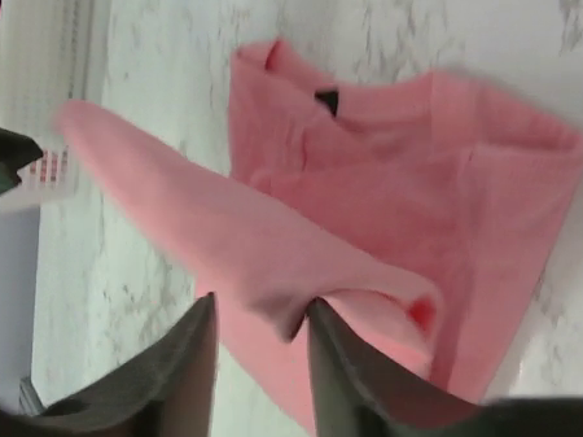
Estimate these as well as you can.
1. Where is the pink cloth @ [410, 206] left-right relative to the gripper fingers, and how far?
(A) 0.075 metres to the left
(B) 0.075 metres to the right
(B)
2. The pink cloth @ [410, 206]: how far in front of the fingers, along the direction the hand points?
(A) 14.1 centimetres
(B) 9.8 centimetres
(B)
